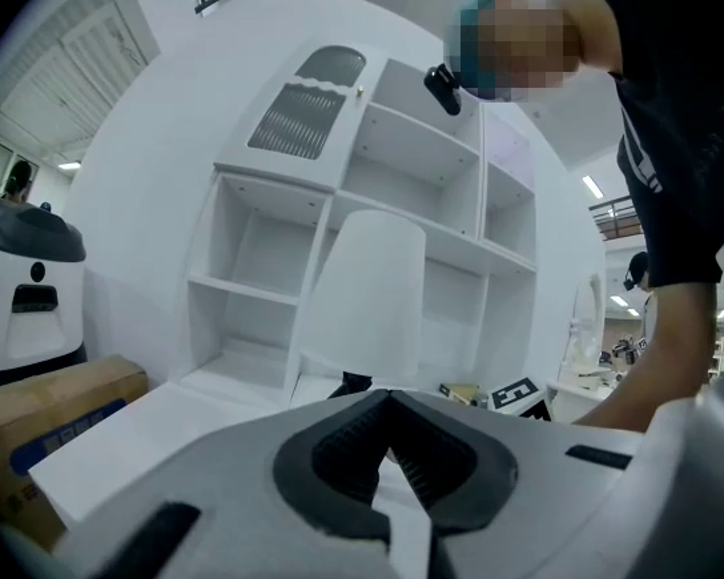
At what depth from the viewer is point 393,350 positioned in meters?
0.191

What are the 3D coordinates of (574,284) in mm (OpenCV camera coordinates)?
(1398, -42, 914)

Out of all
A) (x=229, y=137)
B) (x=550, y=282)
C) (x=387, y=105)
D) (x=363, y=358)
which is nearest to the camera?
(x=363, y=358)

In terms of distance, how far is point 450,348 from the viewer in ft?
2.402

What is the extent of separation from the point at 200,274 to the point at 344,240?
39.9cm

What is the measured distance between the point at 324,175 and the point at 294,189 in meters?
0.071

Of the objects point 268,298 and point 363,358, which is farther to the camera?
point 268,298

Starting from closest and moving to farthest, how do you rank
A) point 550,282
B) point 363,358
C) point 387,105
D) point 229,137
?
point 363,358 → point 229,137 → point 387,105 → point 550,282

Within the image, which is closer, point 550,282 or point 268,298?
point 268,298

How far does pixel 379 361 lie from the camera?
186 mm

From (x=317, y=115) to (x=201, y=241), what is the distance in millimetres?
405

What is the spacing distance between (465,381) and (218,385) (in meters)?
0.857

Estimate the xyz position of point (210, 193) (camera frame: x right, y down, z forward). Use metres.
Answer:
(-0.341, -0.212, 0.378)

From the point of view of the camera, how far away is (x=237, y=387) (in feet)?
1.406

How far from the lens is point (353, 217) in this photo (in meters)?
0.228

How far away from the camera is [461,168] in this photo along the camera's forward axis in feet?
1.945

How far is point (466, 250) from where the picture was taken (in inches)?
21.74

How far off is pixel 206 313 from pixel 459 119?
3.696ft

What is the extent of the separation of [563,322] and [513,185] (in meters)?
0.966

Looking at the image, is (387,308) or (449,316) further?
(449,316)

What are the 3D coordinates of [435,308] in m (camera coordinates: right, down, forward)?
(0.280, 0.071, 0.728)

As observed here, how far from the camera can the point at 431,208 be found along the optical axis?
73.3cm

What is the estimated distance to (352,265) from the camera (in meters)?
0.208
